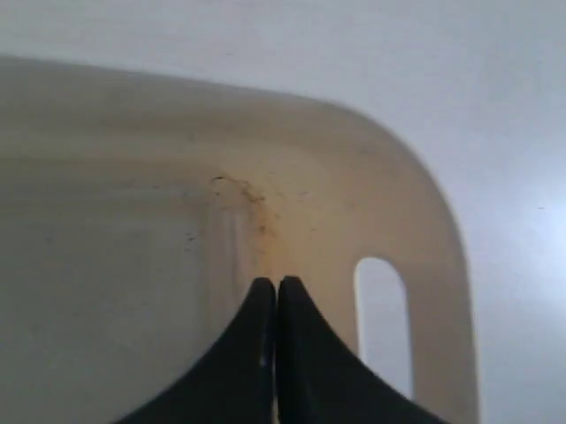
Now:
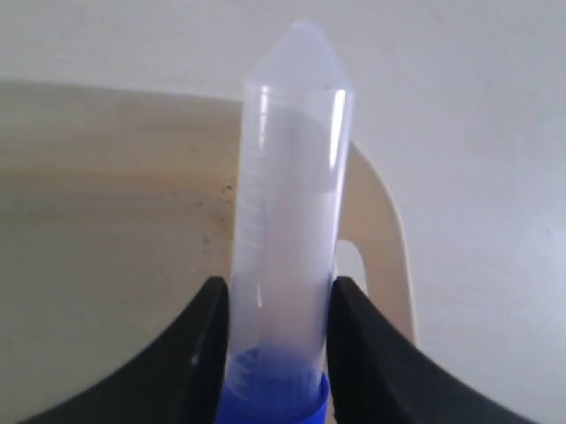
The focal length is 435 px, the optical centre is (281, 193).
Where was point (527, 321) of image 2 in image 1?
[510, 297]
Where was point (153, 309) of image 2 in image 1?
[110, 304]
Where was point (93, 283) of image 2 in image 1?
[31, 277]
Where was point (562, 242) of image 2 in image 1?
[545, 214]
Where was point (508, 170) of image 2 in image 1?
[498, 138]
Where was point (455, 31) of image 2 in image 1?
out of view
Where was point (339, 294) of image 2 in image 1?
on the gripper
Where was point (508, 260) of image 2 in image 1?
[494, 234]
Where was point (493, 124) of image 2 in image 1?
[485, 88]
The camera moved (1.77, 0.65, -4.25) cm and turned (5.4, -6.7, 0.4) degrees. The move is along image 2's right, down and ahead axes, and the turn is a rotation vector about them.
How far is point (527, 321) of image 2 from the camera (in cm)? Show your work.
Same point in image 1: (510, 297)
Lens distortion: small
With the camera's turn undone = (510, 297) rotated by (-5.4, 6.7, -0.4) degrees = (589, 349)
Disparity in x = 589 - 527 = 62 px
Pixels from centre = 589 - 281 = 308 px
Depth = (focal length × move right - pixels from centre × move ahead) / disparity = (435 × 1.77 - 308 × (-4.25)) / 62 = (769.95 - (-1309)) / 62 = 2078.95 / 62 = 33.5 cm
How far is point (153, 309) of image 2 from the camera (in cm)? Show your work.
Same point in image 1: (110, 304)
Lens distortion: small
With the camera's turn undone = (110, 304) rotated by (-5.4, 6.7, -0.4) degrees = (163, 345)
Disparity in y = 345 - 309 = 36 px
Pixels from centre = 345 - 193 = 152 px
Depth = (focal length × move down - pixels from centre × move ahead) / disparity = (435 × 0.65 - 152 × (-4.25)) / 36 = (282.75 - (-646)) / 36 = 928.75 / 36 = 25.8 cm
